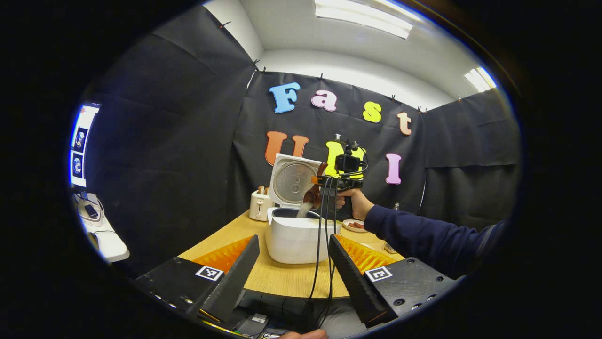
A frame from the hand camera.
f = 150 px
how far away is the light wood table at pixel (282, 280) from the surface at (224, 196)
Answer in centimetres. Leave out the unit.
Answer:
88
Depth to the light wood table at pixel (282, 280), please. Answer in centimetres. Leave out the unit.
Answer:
30
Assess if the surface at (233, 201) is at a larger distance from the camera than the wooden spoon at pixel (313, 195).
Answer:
yes
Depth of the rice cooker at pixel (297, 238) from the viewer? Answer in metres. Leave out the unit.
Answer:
0.36
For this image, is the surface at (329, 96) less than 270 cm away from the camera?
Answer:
yes
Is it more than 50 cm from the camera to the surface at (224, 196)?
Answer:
yes
